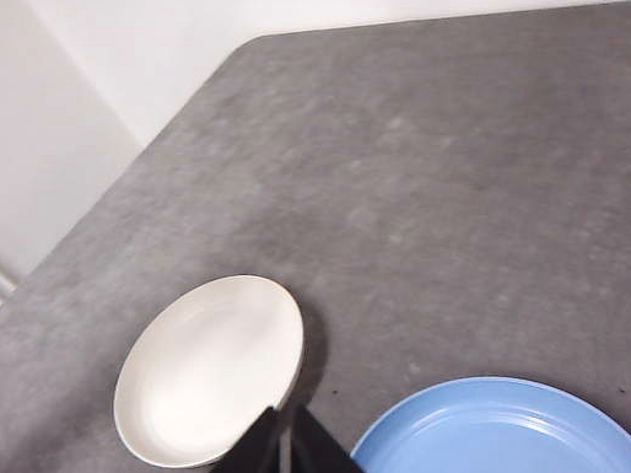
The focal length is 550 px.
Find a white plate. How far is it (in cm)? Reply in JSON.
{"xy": [216, 359], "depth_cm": 53.6}
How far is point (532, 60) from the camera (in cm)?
60.1
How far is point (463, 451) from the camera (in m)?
0.376
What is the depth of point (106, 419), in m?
0.555
